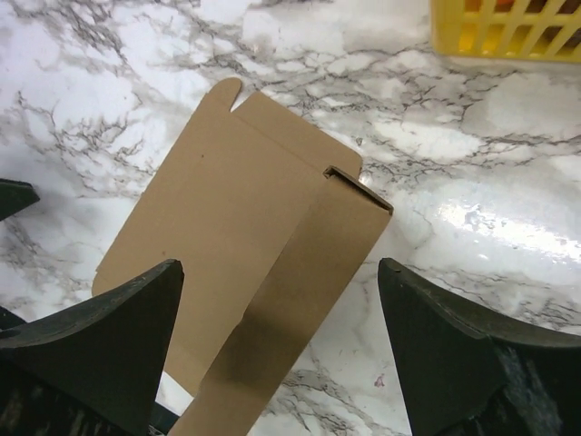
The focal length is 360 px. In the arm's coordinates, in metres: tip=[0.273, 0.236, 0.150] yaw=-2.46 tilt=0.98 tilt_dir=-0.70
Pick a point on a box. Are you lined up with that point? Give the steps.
Box: pixel (255, 199)
Where the gripper would land, going straight down: (278, 267)
Offset right in the image ≈ -0.064 m
Offset up in the image ≈ 0.049 m
Image right, in the arm's axes = (cos(yaw), sin(yaw)) = (cos(-2.46), sin(-2.46)) = (-0.777, -0.630)
Image up, in the arm's axes = (-sin(yaw), cos(yaw)) = (0.630, -0.777)
Move = offset right · image right + offset up · image up = -0.064 · (-0.777, -0.630) + 0.049 · (0.630, -0.777) = (0.081, 0.002) m
Goal = tip + move = (0.273, 0.236) + (0.081, 0.002) = (0.354, 0.238) m
Distance to move = √(0.081² + 0.002²) = 0.081 m
Lined up (within 0.02 m)? 0.081 ≥ 0.02, so no
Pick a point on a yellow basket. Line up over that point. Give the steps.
Yellow basket: pixel (521, 29)
Where the gripper would land, going straight down: (278, 267)
Offset right in the image ≈ 0.123 m
Offset up in the image ≈ 0.132 m
Image right, in the arm's axes = (cos(yaw), sin(yaw)) = (cos(-2.46), sin(-2.46)) = (-0.777, -0.630)
Image up, in the arm's axes = (-sin(yaw), cos(yaw)) = (0.630, -0.777)
Move = offset right · image right + offset up · image up = 0.123 · (-0.777, -0.630) + 0.132 · (0.630, -0.777) = (-0.012, -0.180) m
Goal = tip + move = (0.273, 0.236) + (-0.012, -0.180) = (0.261, 0.056) m
Distance to move = √((-0.012)² + (-0.180)²) = 0.180 m
Lined up before the move (within 0.02 m)? 0.180 ≥ 0.02, so no
